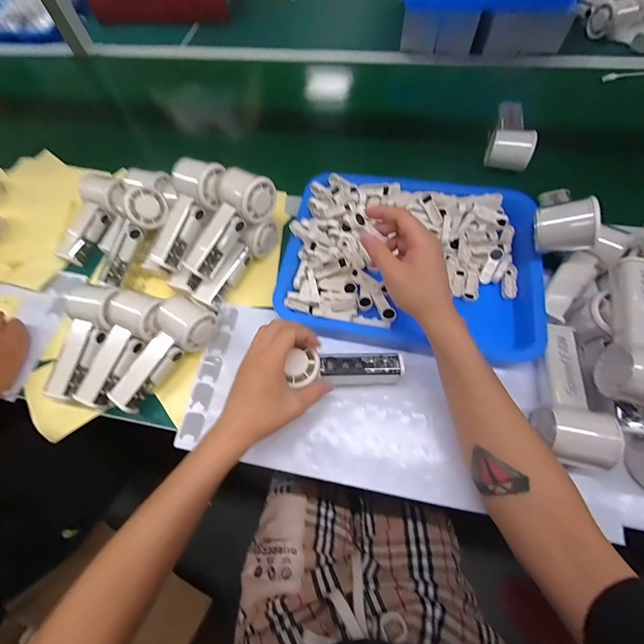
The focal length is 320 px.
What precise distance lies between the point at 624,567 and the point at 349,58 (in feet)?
3.070

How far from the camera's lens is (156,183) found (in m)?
0.505

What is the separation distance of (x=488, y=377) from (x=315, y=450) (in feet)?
0.657

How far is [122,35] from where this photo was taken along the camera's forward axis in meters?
0.906

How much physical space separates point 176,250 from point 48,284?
0.230 m

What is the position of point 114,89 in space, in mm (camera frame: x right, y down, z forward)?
(-593, -662, 907)

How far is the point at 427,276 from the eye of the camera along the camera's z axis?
0.321 metres

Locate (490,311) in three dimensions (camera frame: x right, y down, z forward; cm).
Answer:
(21.9, -1.3, 43.1)

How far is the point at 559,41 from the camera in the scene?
0.660 metres

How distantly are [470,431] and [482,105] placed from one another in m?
0.665

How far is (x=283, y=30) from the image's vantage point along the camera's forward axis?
0.929m

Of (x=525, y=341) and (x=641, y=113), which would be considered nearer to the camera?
(x=525, y=341)

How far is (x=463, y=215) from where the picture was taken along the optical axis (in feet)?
1.500

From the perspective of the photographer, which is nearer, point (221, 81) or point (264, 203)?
point (264, 203)

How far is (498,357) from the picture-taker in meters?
0.406

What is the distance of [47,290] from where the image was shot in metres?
0.476

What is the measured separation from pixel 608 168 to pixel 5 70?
244.5 cm

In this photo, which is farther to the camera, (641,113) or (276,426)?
(641,113)

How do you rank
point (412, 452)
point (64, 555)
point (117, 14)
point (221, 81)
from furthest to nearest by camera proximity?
point (221, 81)
point (117, 14)
point (64, 555)
point (412, 452)

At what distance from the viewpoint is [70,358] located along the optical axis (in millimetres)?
415

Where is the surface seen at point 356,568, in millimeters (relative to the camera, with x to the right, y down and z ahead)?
(47, 344, 451)

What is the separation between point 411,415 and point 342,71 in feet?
2.588

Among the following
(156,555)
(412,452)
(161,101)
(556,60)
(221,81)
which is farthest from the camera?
(161,101)
